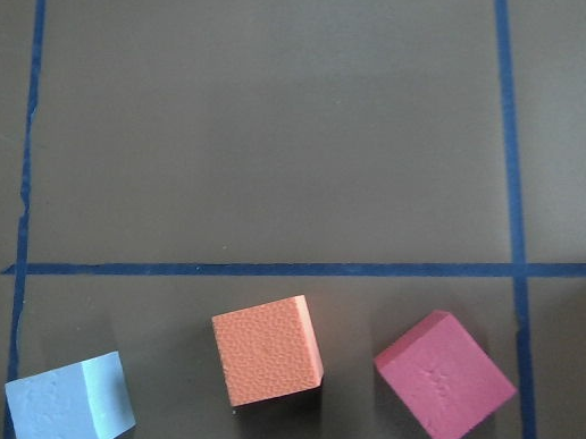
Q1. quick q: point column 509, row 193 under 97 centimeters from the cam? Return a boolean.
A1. true

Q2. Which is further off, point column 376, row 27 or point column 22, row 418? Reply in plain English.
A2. The farther one is point column 376, row 27.

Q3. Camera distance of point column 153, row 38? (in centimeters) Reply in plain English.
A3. 45 centimeters or so.

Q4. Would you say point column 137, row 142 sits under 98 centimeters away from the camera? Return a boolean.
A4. true

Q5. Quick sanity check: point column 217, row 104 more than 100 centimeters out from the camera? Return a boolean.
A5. false

